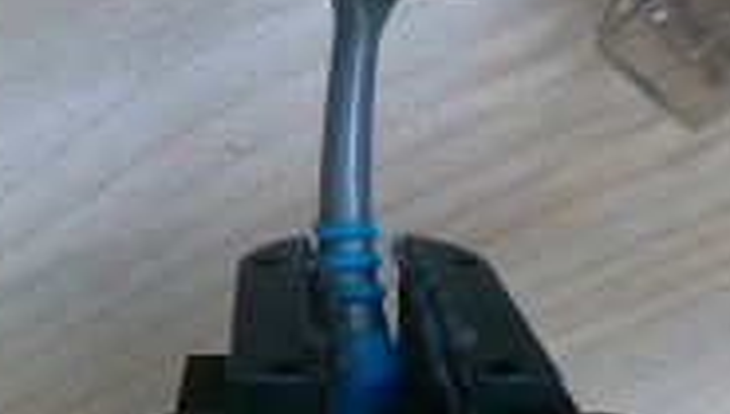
Q: how far is it the surface at (471,112) to the grey toothbrush at (353,143)
Answer in centimetres. Leave out the unit.
A: 7.4
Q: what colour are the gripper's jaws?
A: they're black.
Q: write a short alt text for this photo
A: a slim handled item with raised rings sits between two gripper jaws over a wood-grain surface.
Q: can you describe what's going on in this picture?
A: a black two-jaw gripper is at the bottom of the frame, with a slim grey and blue handle, maybe a toothbrush, between its jaws. behind it is a pale wood-grain surface. part of a clear, brownish plastic-looking object pokes in at the top right corner.
